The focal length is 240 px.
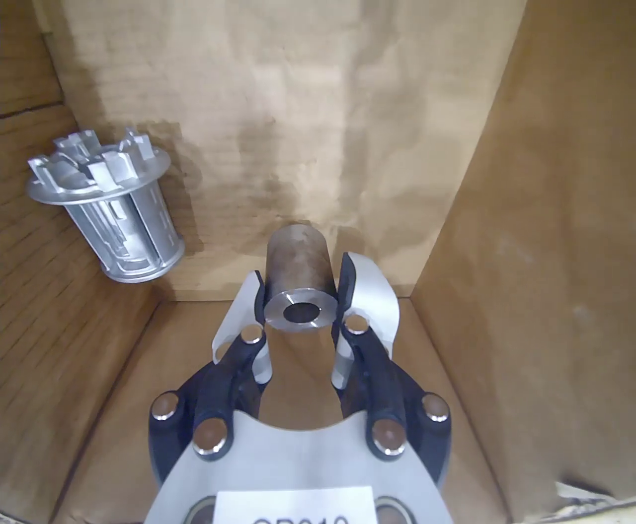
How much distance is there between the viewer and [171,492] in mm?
56

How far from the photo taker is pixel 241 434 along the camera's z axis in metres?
0.066

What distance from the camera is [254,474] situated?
0.197 feet

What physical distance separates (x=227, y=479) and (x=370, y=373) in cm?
4.8

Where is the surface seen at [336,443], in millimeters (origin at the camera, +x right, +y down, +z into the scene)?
(8, 48, 64)

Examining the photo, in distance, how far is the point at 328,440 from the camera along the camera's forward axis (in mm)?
65

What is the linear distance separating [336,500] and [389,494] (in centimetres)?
1.3

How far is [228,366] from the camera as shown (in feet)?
0.272

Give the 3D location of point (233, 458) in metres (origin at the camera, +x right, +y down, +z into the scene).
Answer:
(-0.019, 0.050, 0.063)

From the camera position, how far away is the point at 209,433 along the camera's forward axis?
64 mm

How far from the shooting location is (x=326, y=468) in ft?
0.199

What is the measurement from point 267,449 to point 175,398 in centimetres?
3.4

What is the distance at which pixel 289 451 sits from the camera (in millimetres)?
63

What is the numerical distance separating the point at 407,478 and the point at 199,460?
0.054 m

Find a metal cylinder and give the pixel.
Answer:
[297, 263]
